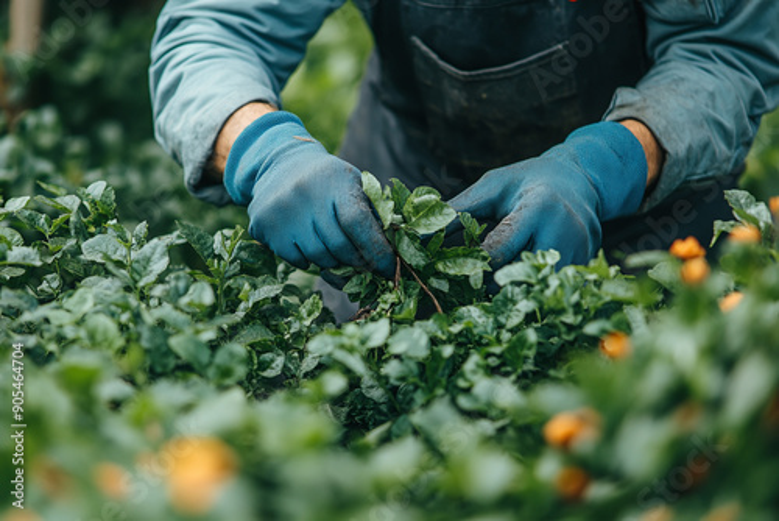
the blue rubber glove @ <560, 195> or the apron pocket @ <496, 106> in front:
The blue rubber glove.
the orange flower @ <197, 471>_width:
4.4 centimetres.
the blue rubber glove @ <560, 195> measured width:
10.6 centimetres.
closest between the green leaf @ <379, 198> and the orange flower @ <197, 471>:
The orange flower.
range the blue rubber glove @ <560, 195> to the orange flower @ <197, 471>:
49.3 centimetres.
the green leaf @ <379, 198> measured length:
4.9 centimetres.
